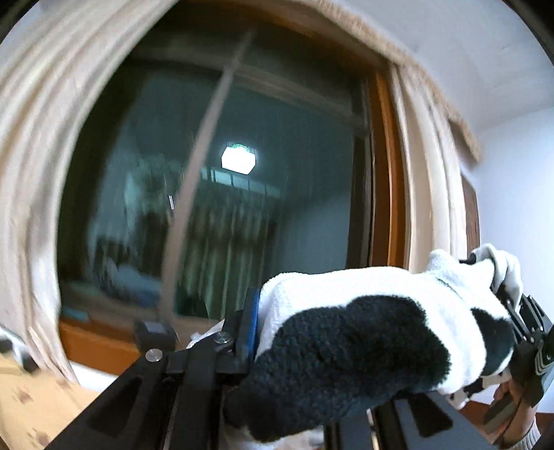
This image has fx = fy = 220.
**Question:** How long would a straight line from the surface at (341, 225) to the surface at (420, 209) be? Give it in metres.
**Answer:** 0.372 m or so.

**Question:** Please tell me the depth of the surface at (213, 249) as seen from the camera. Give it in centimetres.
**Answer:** About 70.6 cm from the camera.

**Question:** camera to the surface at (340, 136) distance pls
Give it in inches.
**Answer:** The camera is 40.3 in from the surface at (340, 136).

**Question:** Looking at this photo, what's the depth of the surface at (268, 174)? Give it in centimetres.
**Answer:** The surface at (268, 174) sits about 83.3 cm away.

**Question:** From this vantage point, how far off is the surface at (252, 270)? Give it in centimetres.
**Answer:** Roughly 75.1 cm.

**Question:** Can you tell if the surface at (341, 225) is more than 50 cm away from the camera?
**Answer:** Yes.

